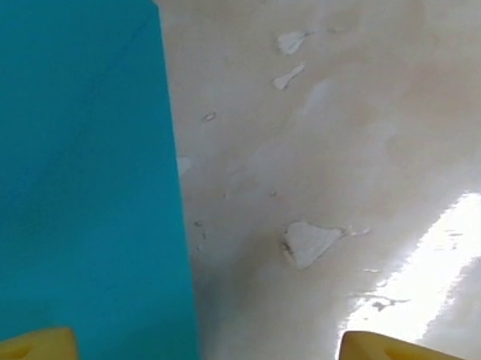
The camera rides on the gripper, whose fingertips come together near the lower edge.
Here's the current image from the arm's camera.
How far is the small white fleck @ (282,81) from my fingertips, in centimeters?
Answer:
8.1 centimeters
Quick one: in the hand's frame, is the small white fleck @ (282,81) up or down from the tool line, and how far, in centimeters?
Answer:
3.2 centimeters up
